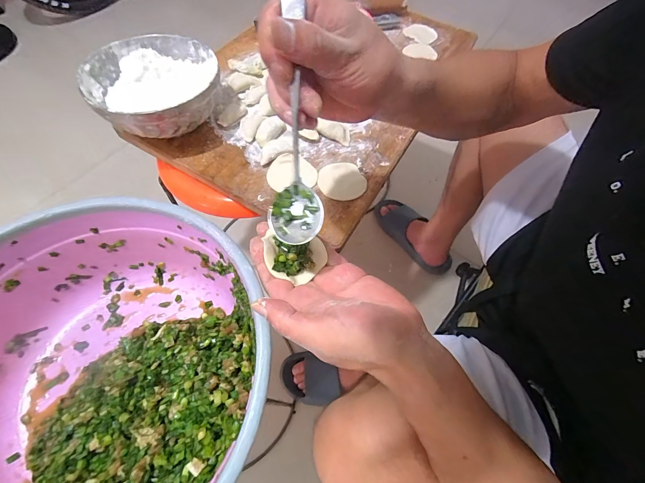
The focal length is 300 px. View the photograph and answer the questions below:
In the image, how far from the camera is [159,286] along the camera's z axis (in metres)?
0.353

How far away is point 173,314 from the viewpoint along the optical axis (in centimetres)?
33.7

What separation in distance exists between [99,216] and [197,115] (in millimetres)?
181

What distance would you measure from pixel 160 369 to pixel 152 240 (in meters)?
0.132

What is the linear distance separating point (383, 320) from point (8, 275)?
0.345m

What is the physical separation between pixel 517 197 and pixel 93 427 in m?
0.623

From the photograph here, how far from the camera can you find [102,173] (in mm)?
1078

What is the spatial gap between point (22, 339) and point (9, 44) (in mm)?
1858

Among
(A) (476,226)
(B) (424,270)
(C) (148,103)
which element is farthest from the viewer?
(B) (424,270)

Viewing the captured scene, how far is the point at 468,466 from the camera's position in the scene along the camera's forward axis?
8.35 inches

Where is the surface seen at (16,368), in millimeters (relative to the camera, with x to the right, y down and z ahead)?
(-307, 128, 299)

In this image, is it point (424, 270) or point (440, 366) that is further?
point (424, 270)

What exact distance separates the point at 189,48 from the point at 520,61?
0.435 metres

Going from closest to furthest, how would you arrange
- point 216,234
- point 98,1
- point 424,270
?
point 216,234 → point 424,270 → point 98,1

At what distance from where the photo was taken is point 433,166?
100.1cm

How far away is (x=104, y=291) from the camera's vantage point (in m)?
0.343

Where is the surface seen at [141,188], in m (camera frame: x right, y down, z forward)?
(-0.700, -0.207, 1.158)

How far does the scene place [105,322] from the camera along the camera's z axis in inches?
12.99

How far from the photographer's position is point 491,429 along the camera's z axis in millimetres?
216

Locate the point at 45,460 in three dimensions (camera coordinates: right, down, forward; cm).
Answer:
(-23.6, 18.7, 25.4)

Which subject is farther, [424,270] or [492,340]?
[424,270]

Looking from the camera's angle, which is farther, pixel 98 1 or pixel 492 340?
pixel 98 1

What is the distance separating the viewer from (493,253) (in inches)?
21.52
